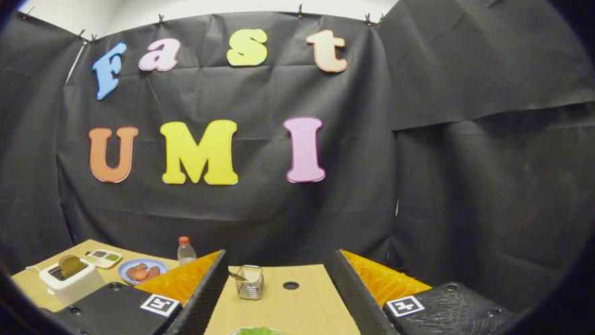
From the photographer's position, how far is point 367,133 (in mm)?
906

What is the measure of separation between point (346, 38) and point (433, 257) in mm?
1200

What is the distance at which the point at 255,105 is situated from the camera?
89.7 centimetres

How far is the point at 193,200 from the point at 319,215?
56.3 cm

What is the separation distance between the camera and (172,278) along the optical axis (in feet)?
0.31

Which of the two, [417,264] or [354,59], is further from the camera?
[354,59]

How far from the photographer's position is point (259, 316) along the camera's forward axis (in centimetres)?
47.0

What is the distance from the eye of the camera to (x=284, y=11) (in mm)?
870

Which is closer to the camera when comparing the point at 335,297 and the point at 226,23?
the point at 335,297

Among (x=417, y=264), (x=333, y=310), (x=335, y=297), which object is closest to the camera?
(x=333, y=310)

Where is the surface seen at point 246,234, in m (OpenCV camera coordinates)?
(-0.222, 0.343, 0.906)

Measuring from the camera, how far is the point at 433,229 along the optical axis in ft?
2.18

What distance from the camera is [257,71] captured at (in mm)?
880

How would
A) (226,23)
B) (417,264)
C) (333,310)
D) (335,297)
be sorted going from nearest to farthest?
(333,310) < (335,297) < (417,264) < (226,23)

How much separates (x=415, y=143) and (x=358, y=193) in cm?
34.5

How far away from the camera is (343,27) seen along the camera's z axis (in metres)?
0.89

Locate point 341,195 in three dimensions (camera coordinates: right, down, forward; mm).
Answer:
(191, 144, 938)

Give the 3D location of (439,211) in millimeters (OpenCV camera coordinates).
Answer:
(513, 190, 650)

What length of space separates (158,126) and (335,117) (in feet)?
2.64

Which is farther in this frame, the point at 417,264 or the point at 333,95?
the point at 333,95

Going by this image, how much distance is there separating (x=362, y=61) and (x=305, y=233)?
37.36 inches

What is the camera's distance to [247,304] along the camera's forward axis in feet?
1.72

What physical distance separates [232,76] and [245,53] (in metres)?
0.15
